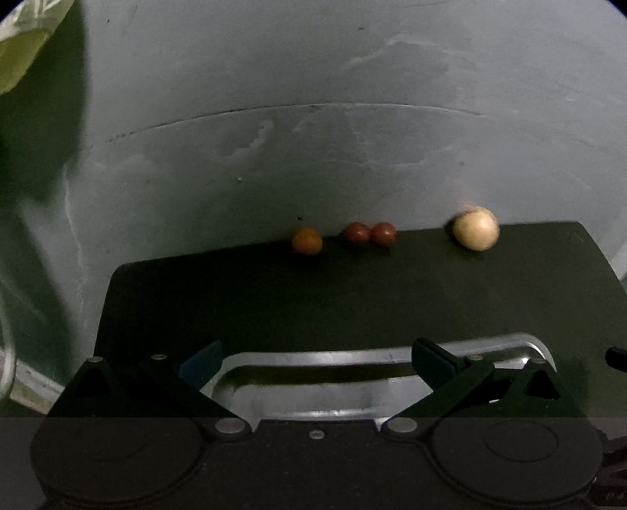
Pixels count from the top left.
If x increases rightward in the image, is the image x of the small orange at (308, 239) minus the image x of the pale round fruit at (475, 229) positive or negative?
negative
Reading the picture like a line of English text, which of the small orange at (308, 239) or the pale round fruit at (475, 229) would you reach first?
the small orange
